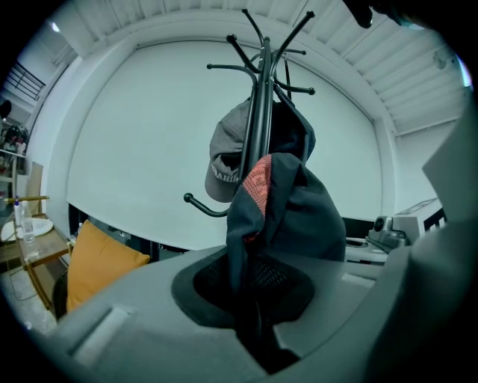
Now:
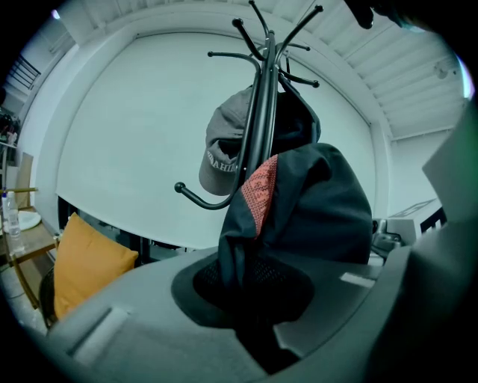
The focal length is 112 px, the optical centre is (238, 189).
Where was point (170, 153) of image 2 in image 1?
[177, 162]
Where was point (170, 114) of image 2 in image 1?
[175, 125]
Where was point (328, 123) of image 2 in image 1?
[331, 123]
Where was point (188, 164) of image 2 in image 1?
[194, 172]
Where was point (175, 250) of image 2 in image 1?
[183, 253]
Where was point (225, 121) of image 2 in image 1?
[226, 135]
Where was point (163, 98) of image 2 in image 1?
[168, 109]
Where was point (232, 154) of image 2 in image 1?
[234, 166]
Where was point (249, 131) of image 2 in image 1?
[248, 143]
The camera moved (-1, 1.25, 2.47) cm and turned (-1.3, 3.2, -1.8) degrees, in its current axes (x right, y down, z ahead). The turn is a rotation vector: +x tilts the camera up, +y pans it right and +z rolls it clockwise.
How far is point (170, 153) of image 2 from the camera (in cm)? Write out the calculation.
In image 1: (177, 162)
Lens distortion: too large to triangulate
Estimated depth ~ 48.0 cm
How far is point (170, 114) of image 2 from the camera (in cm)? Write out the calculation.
In image 1: (175, 125)
Lens distortion: too large to triangulate
Estimated depth ~ 48.1 cm
